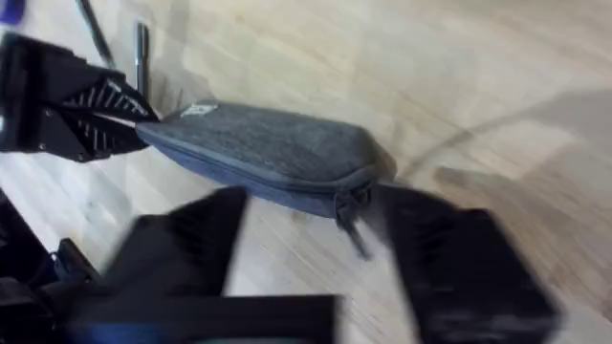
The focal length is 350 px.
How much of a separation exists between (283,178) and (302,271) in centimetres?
14.7

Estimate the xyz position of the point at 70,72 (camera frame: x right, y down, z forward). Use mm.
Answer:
(-205, -81, 299)

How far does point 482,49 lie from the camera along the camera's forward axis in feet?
0.833

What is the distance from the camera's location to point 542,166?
0.241 meters

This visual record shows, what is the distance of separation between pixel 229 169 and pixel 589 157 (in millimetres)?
244

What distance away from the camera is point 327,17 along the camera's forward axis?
31.3 cm

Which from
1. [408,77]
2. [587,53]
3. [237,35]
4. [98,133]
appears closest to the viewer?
[587,53]

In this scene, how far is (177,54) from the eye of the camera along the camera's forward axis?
41.5 cm

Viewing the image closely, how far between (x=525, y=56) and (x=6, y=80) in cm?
40.2

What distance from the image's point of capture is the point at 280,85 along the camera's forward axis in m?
0.345

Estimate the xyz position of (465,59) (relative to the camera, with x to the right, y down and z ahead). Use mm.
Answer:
(115, -80, 260)

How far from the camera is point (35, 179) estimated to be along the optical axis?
62.1 centimetres

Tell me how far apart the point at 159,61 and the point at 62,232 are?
1.205 ft

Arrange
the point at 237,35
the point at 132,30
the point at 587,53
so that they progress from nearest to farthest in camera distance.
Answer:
the point at 587,53 < the point at 237,35 < the point at 132,30

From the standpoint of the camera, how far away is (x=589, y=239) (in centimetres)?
23.2

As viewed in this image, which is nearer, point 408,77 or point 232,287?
point 408,77

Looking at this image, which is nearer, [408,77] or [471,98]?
[471,98]

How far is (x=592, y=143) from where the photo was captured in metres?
0.227

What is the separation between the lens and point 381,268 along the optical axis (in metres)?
0.308

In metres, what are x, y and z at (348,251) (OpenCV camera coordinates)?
(0.035, 0.078, 0.323)

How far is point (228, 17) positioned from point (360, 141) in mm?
209

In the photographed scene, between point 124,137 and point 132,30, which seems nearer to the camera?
point 124,137
